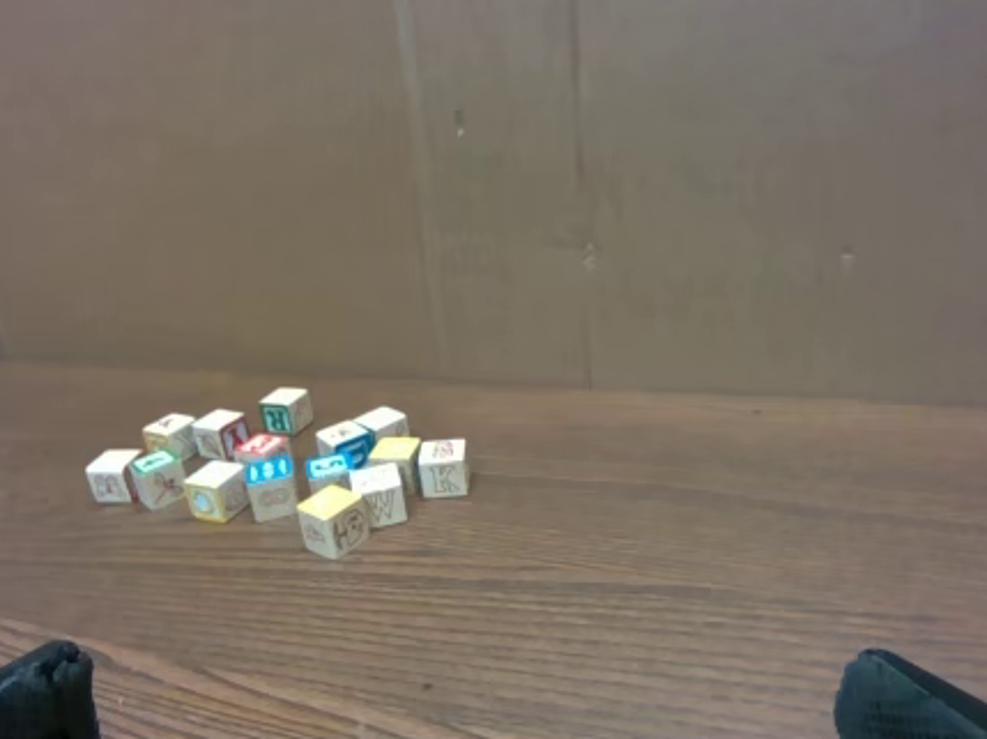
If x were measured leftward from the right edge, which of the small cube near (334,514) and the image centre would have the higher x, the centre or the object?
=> The object
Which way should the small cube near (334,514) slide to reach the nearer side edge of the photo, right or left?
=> Left
